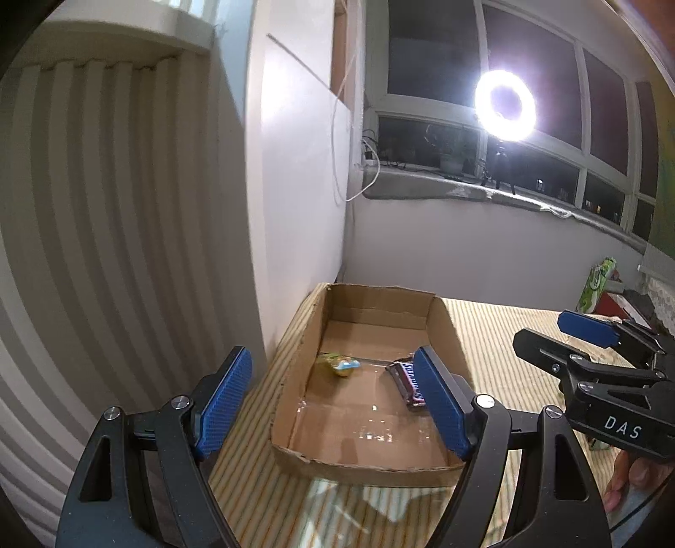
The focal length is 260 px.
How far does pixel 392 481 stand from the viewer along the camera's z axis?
0.497 feet

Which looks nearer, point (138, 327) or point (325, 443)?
point (325, 443)

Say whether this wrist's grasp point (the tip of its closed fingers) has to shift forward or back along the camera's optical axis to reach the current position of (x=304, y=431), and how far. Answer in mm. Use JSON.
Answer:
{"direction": "forward", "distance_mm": 83}

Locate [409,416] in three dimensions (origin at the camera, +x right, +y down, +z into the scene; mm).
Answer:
(78, 140, 232)

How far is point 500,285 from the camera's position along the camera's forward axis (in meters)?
0.82

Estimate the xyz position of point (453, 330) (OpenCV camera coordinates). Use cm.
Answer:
(13.9, 5.8, 27.2)

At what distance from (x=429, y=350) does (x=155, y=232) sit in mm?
282

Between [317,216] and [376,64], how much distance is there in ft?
4.29

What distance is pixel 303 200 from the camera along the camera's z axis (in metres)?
0.38

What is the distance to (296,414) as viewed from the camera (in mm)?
230

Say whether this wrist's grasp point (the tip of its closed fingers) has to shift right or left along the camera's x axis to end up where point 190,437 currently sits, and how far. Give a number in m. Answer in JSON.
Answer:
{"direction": "left", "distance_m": 0.043}

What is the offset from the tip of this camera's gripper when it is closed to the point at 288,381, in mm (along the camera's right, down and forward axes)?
(-38, 51, 76)

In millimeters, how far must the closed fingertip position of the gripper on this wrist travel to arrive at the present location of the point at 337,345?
206

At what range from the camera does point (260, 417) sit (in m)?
0.23

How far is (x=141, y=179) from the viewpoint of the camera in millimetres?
202

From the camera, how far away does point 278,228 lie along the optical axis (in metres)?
0.29

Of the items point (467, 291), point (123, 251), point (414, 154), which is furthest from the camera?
point (414, 154)

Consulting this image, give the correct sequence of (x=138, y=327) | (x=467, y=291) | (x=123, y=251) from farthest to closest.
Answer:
(x=467, y=291), (x=138, y=327), (x=123, y=251)

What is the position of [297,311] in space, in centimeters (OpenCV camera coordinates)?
(-5.8, 5.0, 41.0)

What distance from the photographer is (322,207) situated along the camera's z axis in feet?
1.64

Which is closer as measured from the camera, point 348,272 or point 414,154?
point 348,272

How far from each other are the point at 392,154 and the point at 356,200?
2.636 feet

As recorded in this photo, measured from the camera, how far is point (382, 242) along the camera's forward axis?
846 mm

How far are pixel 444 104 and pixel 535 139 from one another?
0.64 meters

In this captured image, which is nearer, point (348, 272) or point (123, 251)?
point (123, 251)

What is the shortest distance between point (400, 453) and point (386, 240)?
72.0 centimetres

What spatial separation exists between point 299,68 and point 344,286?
315 mm
